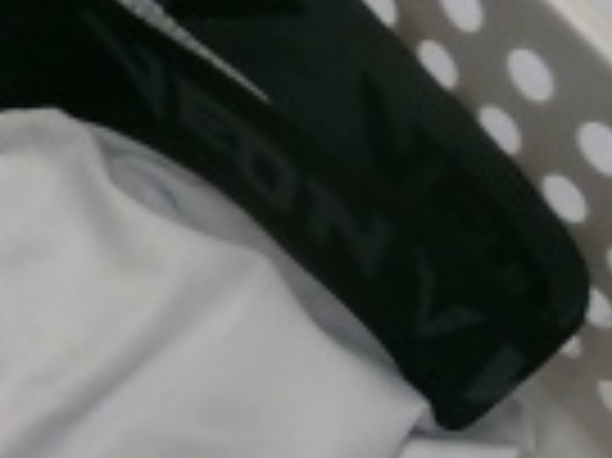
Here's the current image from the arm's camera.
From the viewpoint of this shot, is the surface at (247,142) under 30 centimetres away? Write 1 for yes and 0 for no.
1
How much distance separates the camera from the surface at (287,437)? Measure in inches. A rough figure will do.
6 inches
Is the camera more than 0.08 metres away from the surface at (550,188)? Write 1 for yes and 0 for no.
1
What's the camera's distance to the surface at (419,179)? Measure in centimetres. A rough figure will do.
17 centimetres
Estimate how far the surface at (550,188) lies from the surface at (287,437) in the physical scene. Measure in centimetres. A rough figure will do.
6 centimetres
